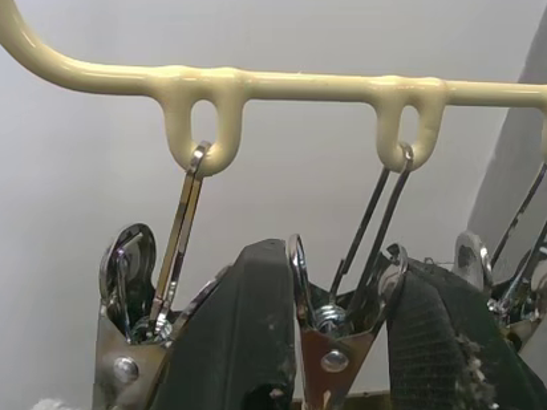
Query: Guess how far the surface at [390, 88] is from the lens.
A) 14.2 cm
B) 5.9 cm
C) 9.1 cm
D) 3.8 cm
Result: A
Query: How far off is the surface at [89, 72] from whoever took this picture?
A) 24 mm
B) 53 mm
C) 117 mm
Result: C
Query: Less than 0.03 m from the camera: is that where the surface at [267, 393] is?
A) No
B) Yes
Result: A
